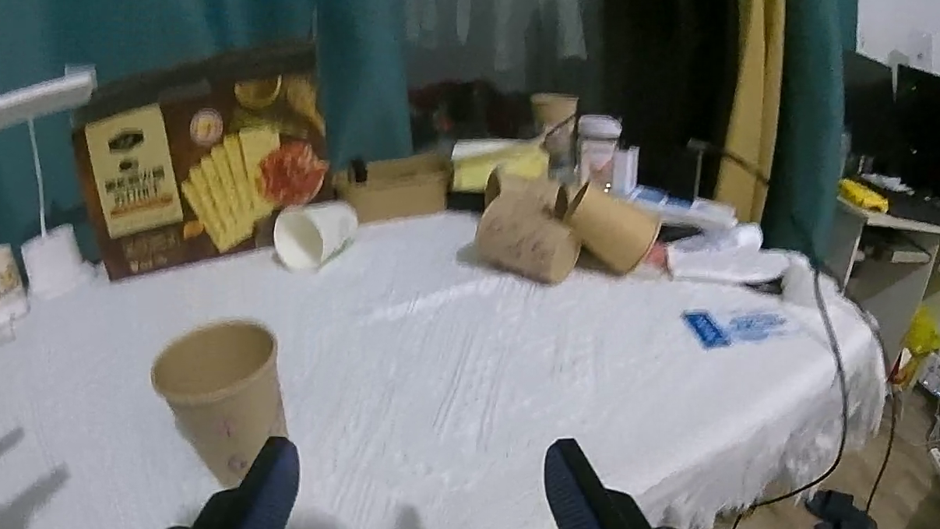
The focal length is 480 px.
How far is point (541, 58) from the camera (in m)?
1.14
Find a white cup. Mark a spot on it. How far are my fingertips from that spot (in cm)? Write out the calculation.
Where the fingertips would meet: at (423, 450), depth ≈ 12.9 cm
White cup: at (310, 234), depth ≈ 51.2 cm
Forward = object depth - fingertip depth = 51.2 - 12.9 = 38.3 cm
Right of the fingertips ≈ -12.1 cm
Down from the fingertips ≈ -12.9 cm
Total distance = √(forward² + right² + down²) = √(38.3² + (-12.1)² + (-12.9)²) = 42.2 cm
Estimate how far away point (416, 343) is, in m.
0.39
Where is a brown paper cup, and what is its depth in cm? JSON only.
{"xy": [215, 375], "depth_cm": 27.1}
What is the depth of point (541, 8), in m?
1.08
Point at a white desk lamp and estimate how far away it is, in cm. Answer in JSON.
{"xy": [51, 256], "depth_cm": 52.5}
